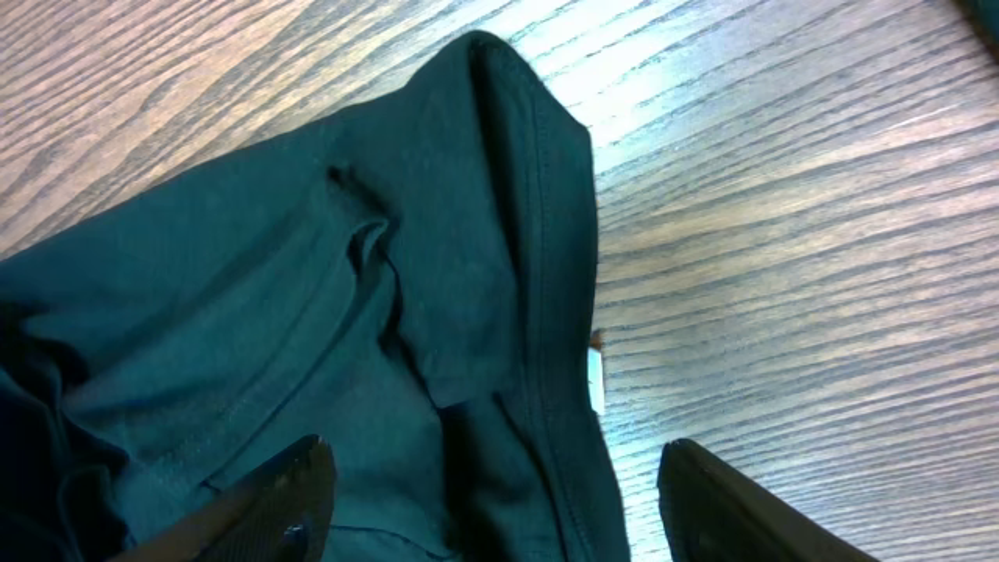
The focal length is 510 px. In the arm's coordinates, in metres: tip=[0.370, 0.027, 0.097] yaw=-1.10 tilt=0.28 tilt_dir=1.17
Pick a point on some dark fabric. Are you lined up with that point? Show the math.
Dark fabric: at (334, 291)
Spot straight below the gripper: (543, 321)
Gap right in the image ≈ -0.079 m
Gap up in the image ≈ 0.009 m
Image right, in the arm's axes = (cos(yaw), sin(yaw)) = (cos(-1.10), sin(-1.10)) = (0.454, -0.891)
Image up, in the arm's axes = (-sin(yaw), cos(yaw)) = (0.891, 0.454)
Move = gap right * image right + gap up * image up = -0.079 * (0.454, -0.891) + 0.009 * (0.891, 0.454) = (-0.028, 0.074) m
New position = tip + move = (0.370, 0.027) + (-0.028, 0.074) = (0.342, 0.101) m
Distance to move = sqrt((-0.028)^2 + 0.074^2) = 0.079 m
Lined up (within 0.02 m)? 0.079 >= 0.02, so no
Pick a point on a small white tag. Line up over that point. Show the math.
Small white tag: at (595, 359)
Spot straight below the gripper: (543, 321)
Gap right in the image ≈ 0.020 m
Gap up in the image ≈ -0.017 m
Image right, in the arm's axes = (cos(yaw), sin(yaw)) = (cos(-1.10), sin(-1.10)) = (0.454, -0.891)
Image up, in the arm's axes = (-sin(yaw), cos(yaw)) = (0.891, 0.454)
Move = gap right * image right + gap up * image up = 0.020 * (0.454, -0.891) + (-0.017) * (0.891, 0.454) = (-0.006, -0.026) m
New position = tip + move = (0.370, 0.027) + (-0.006, -0.026) = (0.364, 0.001) m
Distance to move = sqrt((-0.006)^2 + (-0.026)^2) = 0.027 m
Already lined up (within 0.02 m)? 0.027 >= 0.02, so no
